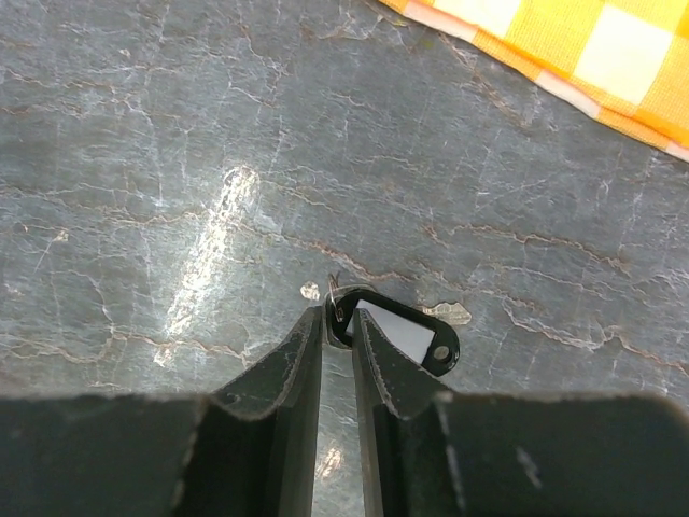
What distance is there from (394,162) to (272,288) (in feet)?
0.210

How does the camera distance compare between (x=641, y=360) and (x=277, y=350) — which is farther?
(x=641, y=360)

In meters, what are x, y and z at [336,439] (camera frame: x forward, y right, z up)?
(0.158, -0.002, -0.068)

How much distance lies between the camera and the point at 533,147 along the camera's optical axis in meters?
0.148

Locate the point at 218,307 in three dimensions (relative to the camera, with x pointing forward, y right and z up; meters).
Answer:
(0.158, -0.047, -0.018)

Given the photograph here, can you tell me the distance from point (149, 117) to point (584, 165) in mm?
159

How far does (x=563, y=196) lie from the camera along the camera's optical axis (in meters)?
0.149

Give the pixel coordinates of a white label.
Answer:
(401, 337)

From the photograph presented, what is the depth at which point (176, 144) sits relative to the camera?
156 millimetres

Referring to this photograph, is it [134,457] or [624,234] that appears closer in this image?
[134,457]

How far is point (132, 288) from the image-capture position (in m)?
0.159

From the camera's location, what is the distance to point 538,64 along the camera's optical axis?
140 millimetres

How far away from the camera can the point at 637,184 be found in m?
0.147

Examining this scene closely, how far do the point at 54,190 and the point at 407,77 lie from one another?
0.139 meters

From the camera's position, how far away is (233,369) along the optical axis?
0.159 metres

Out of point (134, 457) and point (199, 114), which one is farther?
point (199, 114)

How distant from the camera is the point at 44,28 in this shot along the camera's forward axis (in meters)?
0.156

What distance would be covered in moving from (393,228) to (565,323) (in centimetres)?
7.1
